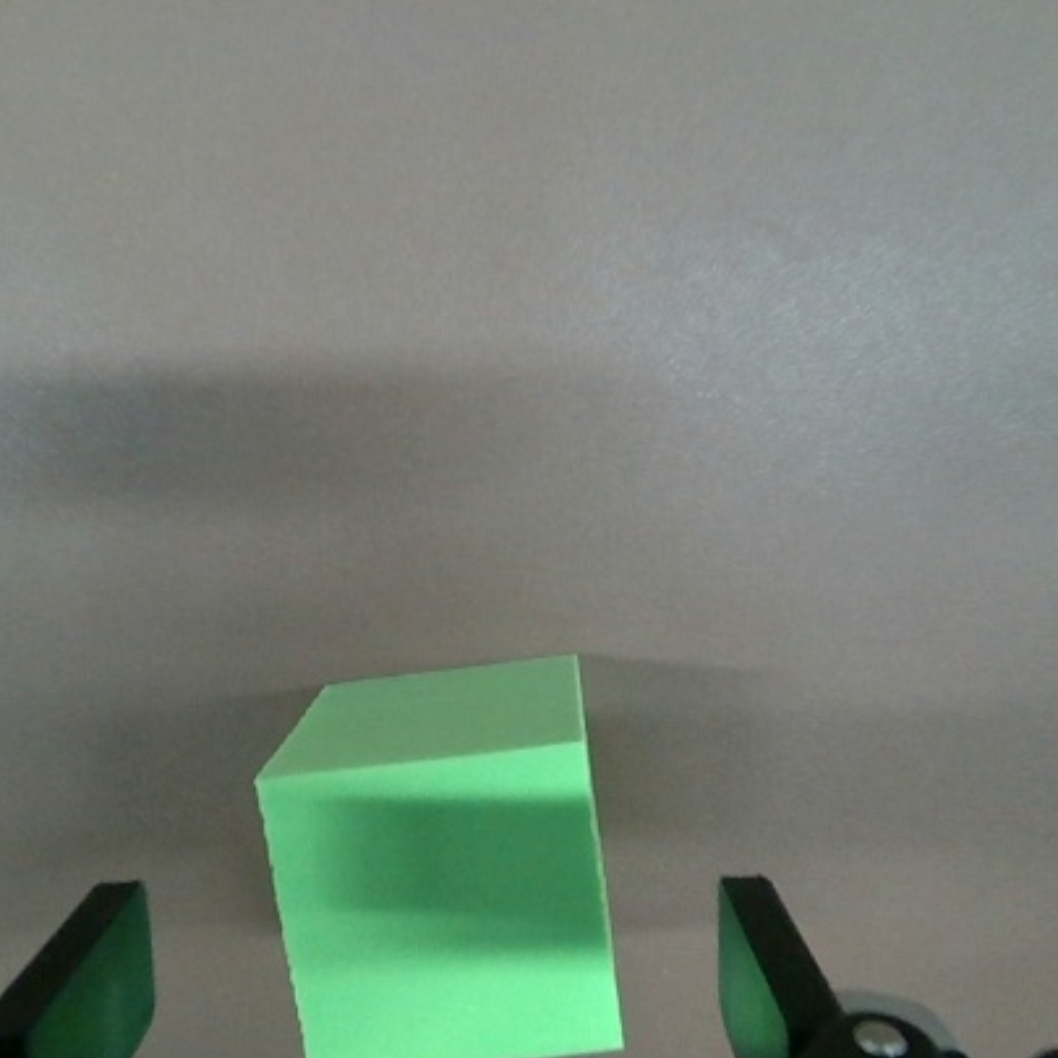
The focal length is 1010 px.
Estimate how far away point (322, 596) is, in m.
0.236
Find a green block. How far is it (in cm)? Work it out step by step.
Position in the image: (429, 800)
Endpoints: (278, 891), (599, 851)
Span in the image = √((599 - 278)² + (891 - 851)²) = 323 px
Real span ≈ 5.8 cm
Depth = focal length · real span / span in the image = 1010 · 5.8 / 323 = 18.1 cm
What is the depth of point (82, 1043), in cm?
12.5
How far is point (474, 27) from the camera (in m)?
0.218
